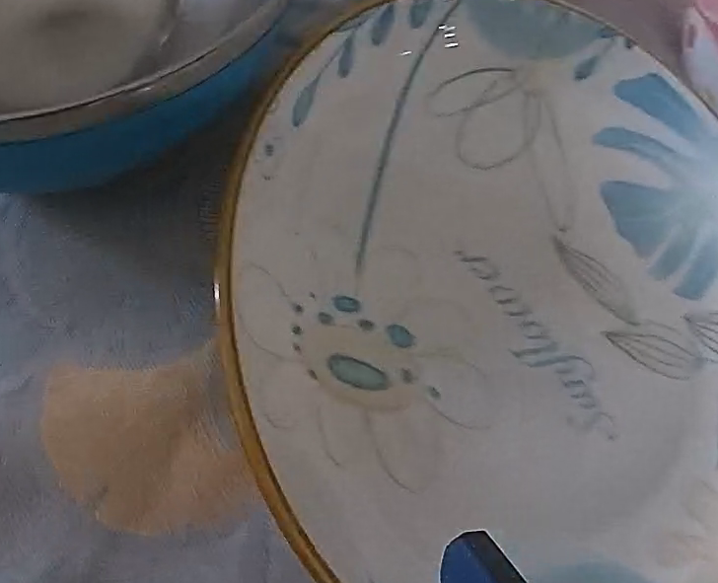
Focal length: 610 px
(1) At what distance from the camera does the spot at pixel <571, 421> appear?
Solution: ~163 mm
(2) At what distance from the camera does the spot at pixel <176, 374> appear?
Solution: ~137 mm
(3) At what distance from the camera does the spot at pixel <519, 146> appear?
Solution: ~184 mm
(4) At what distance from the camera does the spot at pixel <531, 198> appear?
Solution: ~179 mm
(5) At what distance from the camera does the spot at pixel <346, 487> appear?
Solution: ~133 mm
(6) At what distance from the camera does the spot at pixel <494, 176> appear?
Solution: ~178 mm
